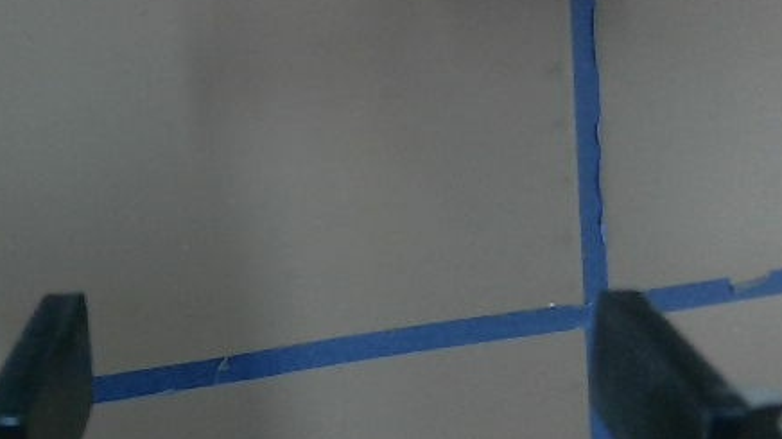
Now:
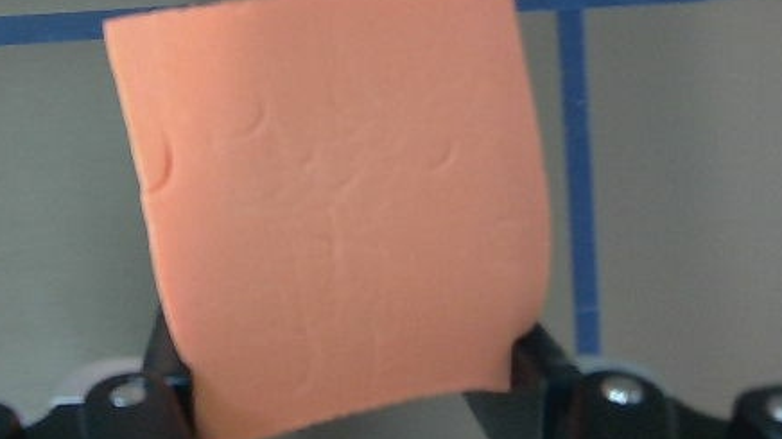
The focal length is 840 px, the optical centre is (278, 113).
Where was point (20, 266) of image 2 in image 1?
out of view
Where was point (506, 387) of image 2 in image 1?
on the gripper
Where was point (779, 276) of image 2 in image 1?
out of view
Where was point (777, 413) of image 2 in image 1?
on the gripper
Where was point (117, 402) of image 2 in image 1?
on the gripper
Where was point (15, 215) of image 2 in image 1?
out of view
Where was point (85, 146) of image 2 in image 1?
out of view
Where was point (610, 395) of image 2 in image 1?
on the gripper
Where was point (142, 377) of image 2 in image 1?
on the gripper
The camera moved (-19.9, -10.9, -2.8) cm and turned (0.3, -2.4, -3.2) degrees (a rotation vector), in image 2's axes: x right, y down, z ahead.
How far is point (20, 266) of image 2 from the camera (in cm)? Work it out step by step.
Match in image 1: out of view, so can't triangulate
Depth: about 29.0 cm
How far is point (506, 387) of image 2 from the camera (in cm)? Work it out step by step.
Match in image 1: it moves with the camera, so can't triangulate
Depth: about 12.9 cm
